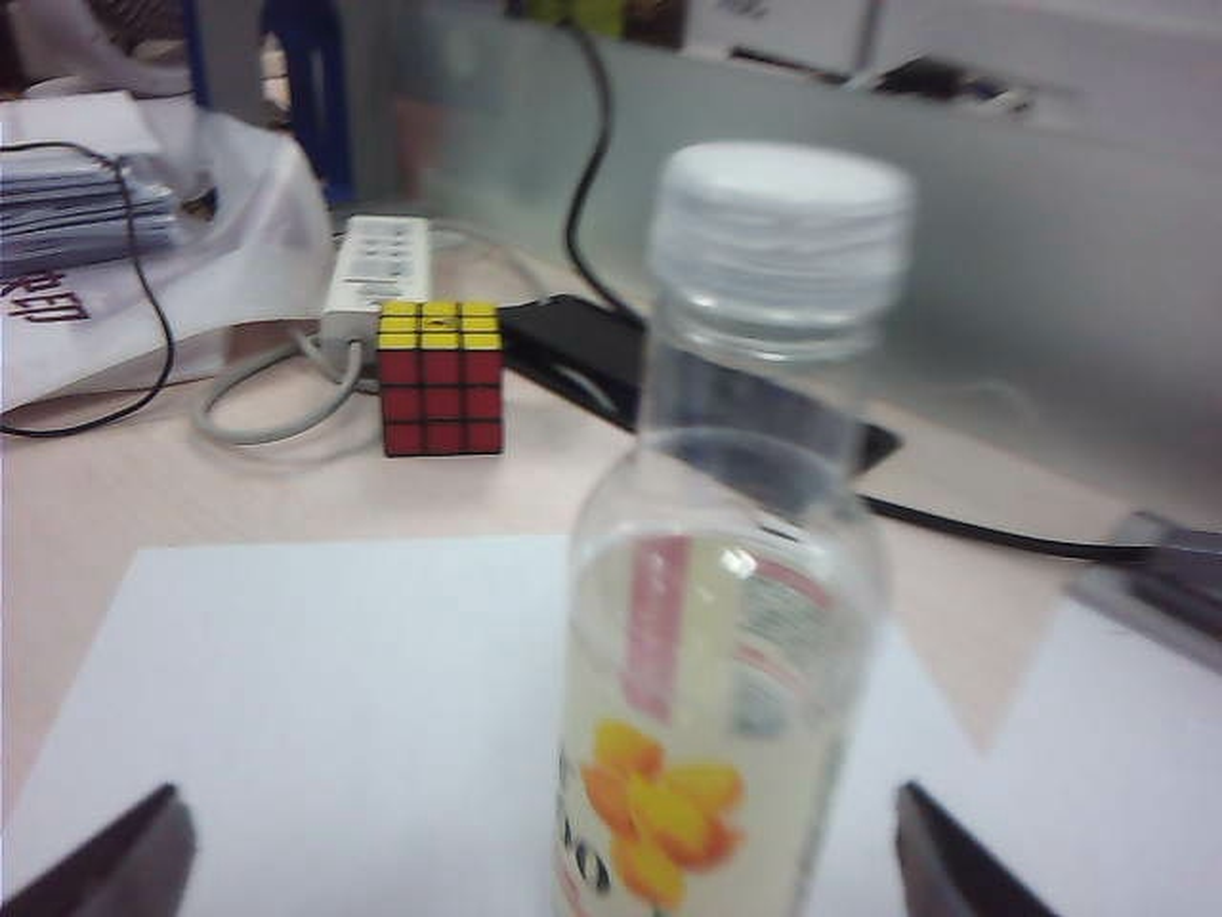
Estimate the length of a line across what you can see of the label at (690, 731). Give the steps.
Actual span ≈ 5.5 cm
Opposite edges: (564, 721), (838, 743)
Span in the image = √((838 - 564)² + (743 - 721)²) = 275 px
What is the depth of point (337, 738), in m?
0.278
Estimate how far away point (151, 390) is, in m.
0.436
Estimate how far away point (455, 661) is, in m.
0.309
